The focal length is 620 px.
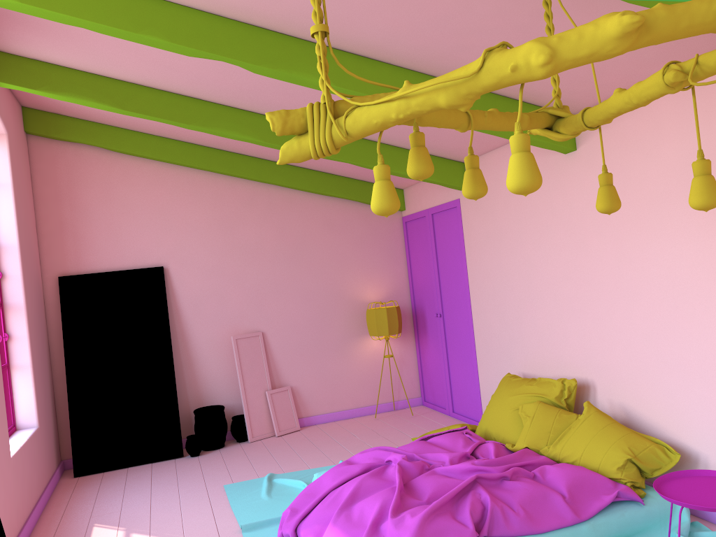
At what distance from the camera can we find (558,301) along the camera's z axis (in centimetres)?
536

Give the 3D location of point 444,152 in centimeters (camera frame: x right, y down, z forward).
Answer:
(89, -127, 639)

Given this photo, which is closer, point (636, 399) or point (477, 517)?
point (477, 517)

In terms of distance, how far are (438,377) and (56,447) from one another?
4.52 metres

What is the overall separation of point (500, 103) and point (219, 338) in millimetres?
4540

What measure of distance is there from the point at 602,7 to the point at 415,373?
5.80 m

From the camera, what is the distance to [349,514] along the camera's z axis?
404 cm

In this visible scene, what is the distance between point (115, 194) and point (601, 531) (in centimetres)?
614

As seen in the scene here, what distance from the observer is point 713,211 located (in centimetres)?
380

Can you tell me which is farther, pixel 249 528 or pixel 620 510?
pixel 249 528

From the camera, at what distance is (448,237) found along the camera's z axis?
7242mm

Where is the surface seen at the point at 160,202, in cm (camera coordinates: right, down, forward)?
(-238, -88, 748)

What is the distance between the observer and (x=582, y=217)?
496 centimetres

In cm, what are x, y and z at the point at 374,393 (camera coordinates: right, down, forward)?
(22, 156, 824)

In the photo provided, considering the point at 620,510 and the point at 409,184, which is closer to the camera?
the point at 620,510

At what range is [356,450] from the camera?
6.58 m

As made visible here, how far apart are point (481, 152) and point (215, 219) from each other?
3.38 m

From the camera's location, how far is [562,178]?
514 centimetres

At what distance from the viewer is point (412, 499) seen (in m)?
3.98

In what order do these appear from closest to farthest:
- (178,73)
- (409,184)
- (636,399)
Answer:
(636,399) → (178,73) → (409,184)

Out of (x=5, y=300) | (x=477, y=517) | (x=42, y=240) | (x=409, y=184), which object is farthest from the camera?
(x=409, y=184)

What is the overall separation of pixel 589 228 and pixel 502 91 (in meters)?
1.27

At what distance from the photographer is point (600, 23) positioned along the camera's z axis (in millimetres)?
1598
